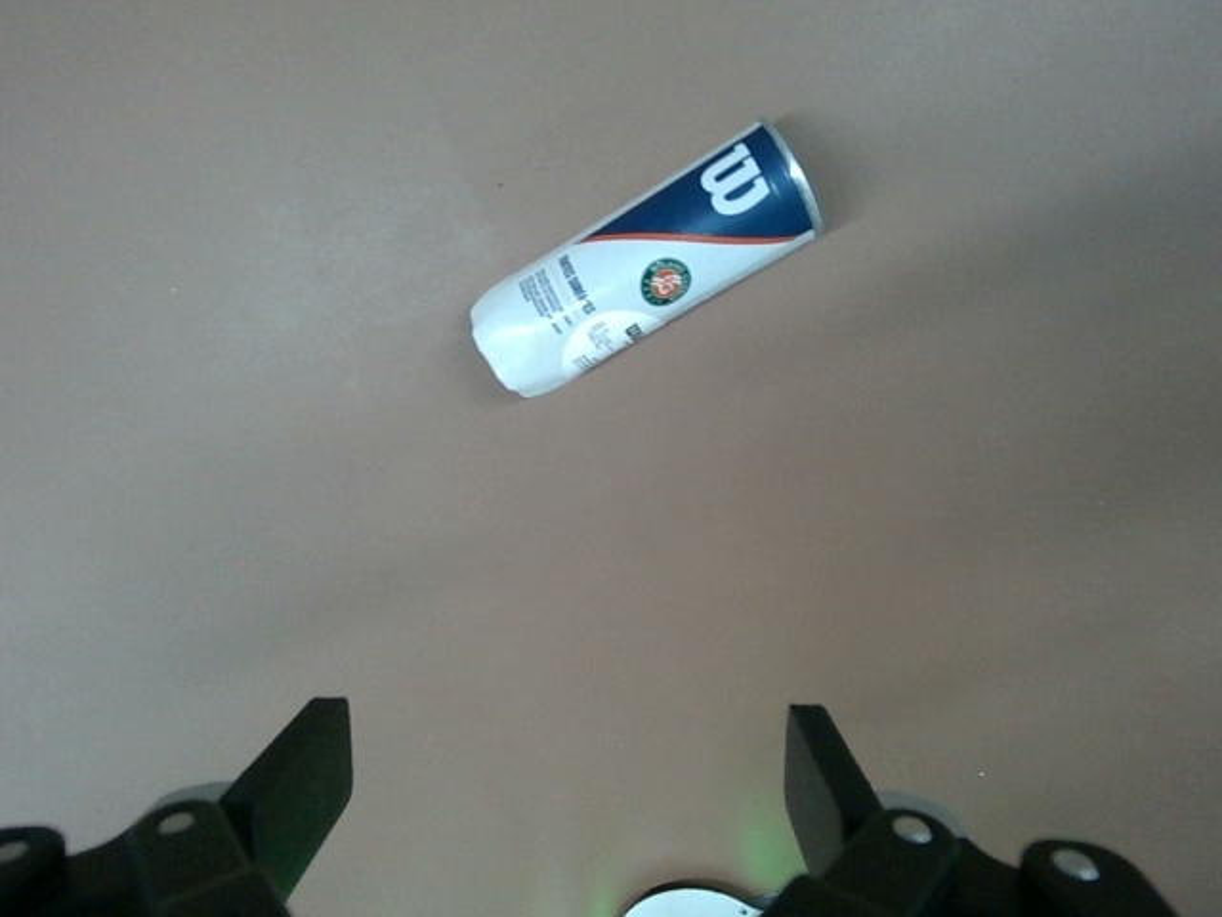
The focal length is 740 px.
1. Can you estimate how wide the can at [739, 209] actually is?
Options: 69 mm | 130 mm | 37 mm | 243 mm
69 mm
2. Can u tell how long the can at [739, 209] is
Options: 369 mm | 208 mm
208 mm
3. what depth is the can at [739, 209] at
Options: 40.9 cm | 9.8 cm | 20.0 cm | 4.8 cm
40.9 cm
